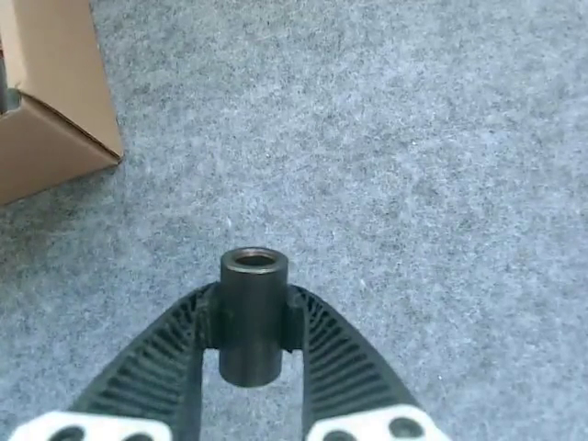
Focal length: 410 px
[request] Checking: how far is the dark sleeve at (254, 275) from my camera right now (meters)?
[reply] 0.115
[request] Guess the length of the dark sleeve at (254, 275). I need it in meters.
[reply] 0.040
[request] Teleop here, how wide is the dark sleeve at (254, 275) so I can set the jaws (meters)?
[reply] 0.019
